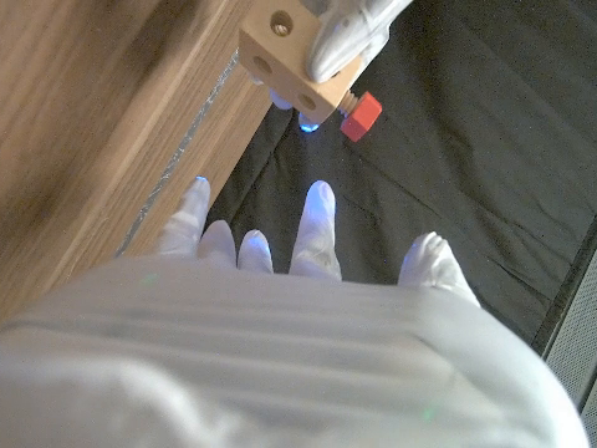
Query: How far is the spot at [496, 69] from me, looking through this camera (inches)? Leave out the unit.
Result: 26.8
Query: Tell me how far into the scene the spot at [189, 135] sits, measured from the camera. [inches] Leave out the unit.
Result: 13.1
Query: How much farther than the spot at [302, 36] is the spot at [55, 115] from the camera (inches)? Leave out the unit.
Result: 0.9
Query: Tell me which of the spot at [121, 84] and the spot at [362, 44] is more distant from the lens.
Result: spot at [121, 84]
Query: the depth at the spot at [175, 148] (inches)? Leave out the unit.
Result: 12.5
